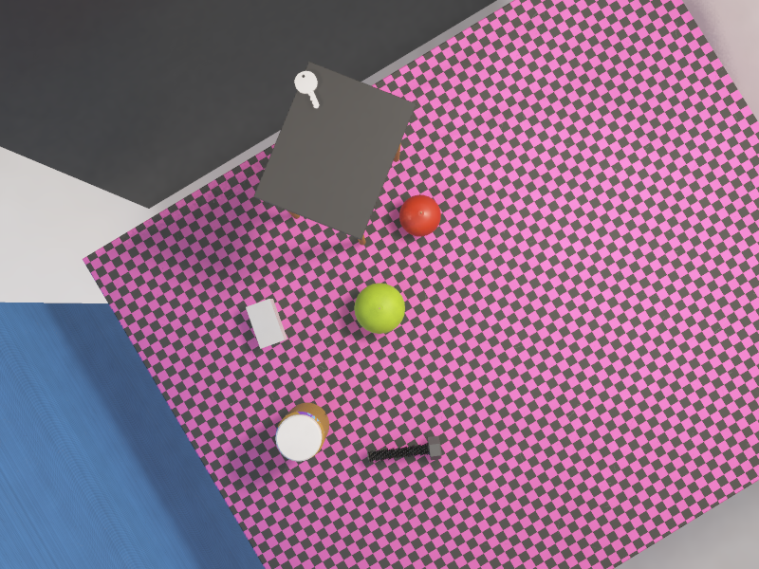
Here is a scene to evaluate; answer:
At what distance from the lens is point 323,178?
86.4 centimetres

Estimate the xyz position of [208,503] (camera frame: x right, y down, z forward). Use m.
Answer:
(-0.354, 0.453, 1.478)

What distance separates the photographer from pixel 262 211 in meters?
1.134

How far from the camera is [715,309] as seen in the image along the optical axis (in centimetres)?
112.5

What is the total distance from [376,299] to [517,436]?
0.316 m

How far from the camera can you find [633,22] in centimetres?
114.0

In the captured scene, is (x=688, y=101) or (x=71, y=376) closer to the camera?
(x=688, y=101)

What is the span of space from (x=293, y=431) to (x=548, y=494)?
1.379 feet

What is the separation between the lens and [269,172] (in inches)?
34.05

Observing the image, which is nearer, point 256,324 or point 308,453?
point 308,453

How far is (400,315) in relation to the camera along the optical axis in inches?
42.24

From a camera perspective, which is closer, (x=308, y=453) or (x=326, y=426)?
(x=308, y=453)

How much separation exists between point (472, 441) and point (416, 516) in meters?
0.146

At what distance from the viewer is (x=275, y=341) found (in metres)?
1.094

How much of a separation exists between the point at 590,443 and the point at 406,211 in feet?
1.520

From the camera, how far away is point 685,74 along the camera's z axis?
44.77 inches

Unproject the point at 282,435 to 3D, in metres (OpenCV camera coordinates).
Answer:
(-0.137, 0.213, 1.003)

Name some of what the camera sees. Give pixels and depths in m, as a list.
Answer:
- jar [302,431]: 1.003 m
- block [266,322]: 1.095 m
